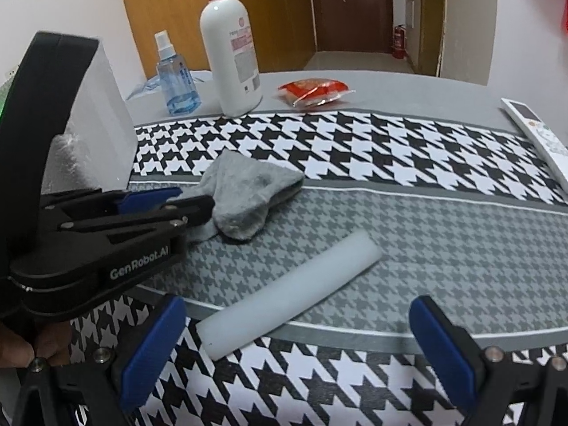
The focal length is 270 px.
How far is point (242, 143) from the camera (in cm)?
26.0
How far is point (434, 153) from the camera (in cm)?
21.7
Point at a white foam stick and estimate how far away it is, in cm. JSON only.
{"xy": [265, 309], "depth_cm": 12.9}
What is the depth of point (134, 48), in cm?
115.5
